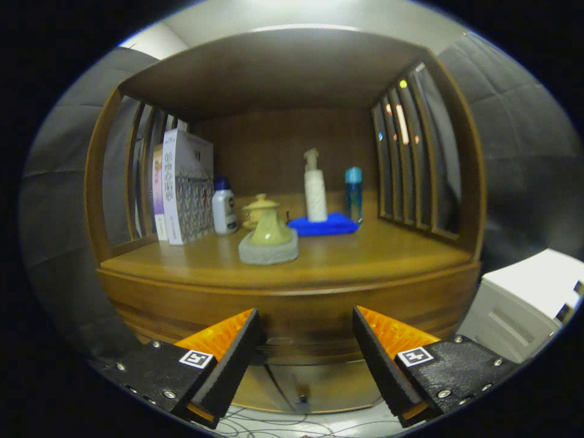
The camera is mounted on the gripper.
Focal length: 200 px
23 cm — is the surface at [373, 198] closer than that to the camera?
no
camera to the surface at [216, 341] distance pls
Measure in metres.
0.090
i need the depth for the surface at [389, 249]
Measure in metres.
0.242
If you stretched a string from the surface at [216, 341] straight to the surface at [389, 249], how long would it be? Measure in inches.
9.3
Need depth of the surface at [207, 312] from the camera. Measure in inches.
6.8
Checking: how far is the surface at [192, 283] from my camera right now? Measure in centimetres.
18.1
